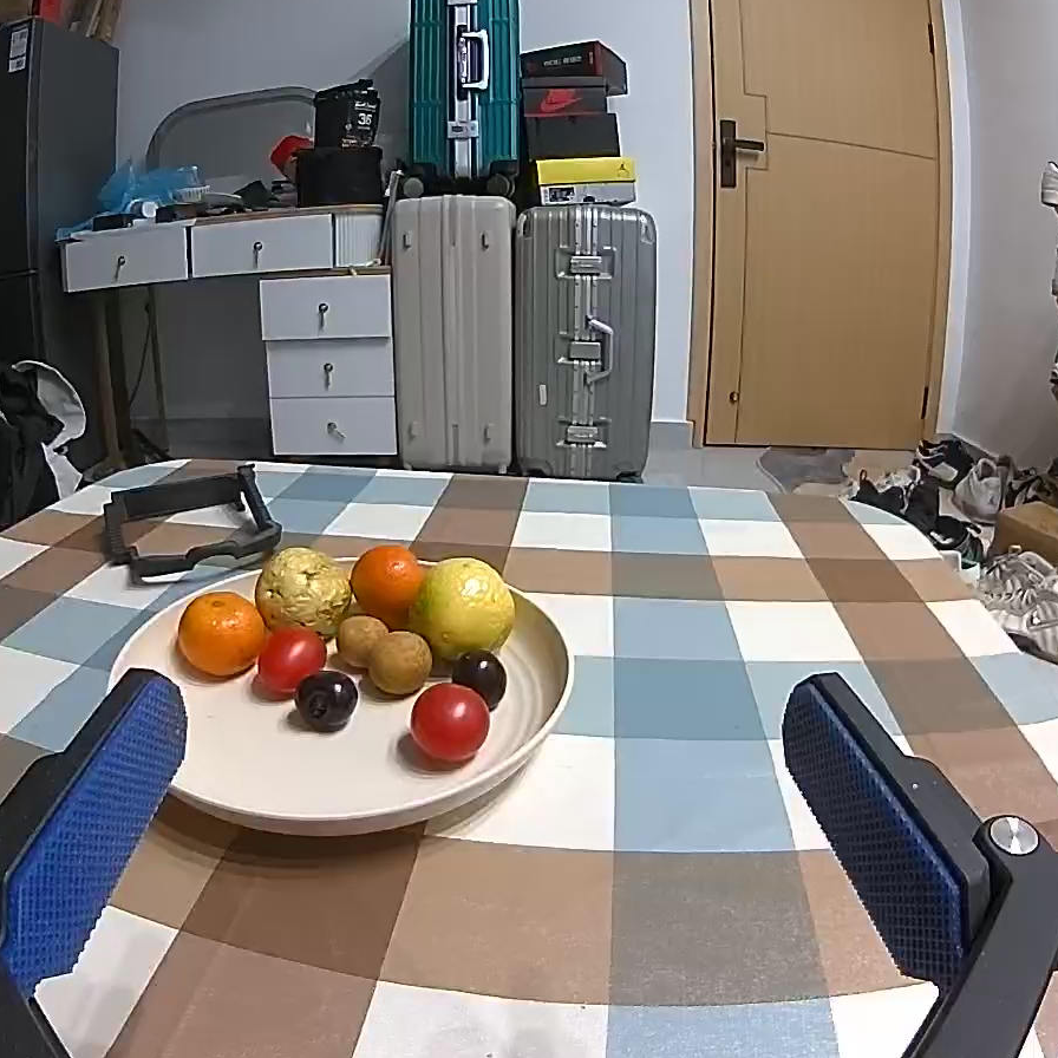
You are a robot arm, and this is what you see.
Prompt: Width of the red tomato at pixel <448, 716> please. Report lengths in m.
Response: 0.029 m.

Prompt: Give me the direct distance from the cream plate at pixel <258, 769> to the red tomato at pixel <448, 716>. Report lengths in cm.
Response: 8.0 cm.

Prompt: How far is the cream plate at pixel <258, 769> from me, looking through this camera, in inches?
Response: 10.2 in.

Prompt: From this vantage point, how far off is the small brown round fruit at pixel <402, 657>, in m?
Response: 0.304 m.

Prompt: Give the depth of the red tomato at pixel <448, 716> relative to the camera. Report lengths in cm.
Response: 26.2 cm.

